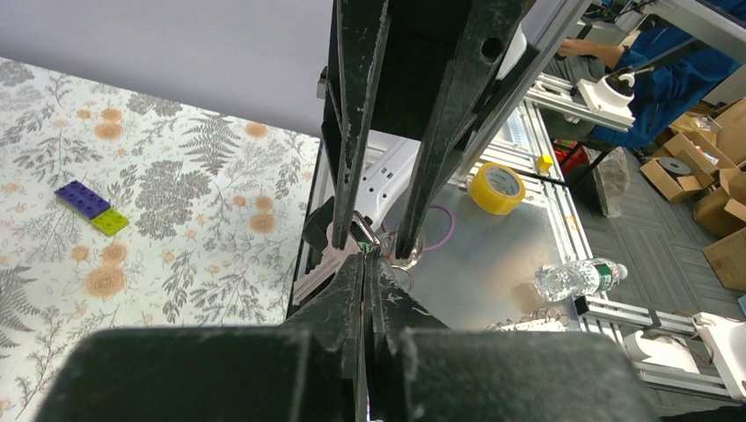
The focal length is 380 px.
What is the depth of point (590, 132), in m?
1.240
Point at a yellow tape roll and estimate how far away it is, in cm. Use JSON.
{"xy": [495, 188], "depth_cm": 76.4}
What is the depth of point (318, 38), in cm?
62.4
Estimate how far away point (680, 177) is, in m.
2.686
